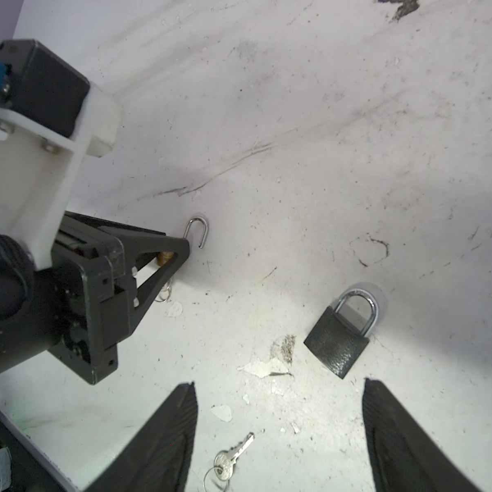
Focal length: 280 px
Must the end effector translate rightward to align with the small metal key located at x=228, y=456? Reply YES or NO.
NO
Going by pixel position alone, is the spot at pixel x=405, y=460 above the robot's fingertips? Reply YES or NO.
NO
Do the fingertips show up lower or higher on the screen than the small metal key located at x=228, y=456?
higher
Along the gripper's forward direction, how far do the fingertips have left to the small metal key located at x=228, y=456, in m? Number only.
0.05
